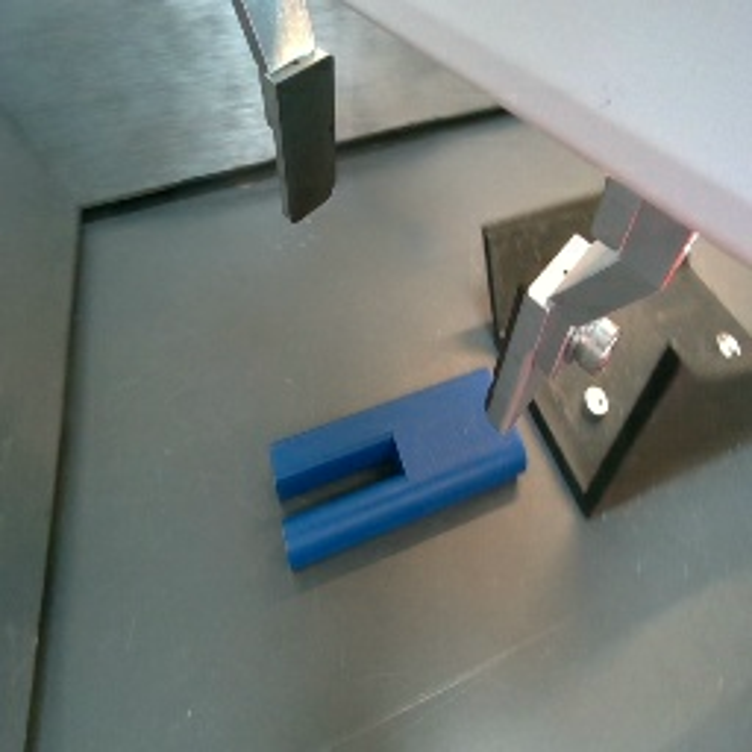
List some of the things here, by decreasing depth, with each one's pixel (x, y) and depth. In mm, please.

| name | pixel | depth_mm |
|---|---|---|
| blue plastic block | [442, 445] | 188 |
| black metal bracket | [677, 380] | 135 |

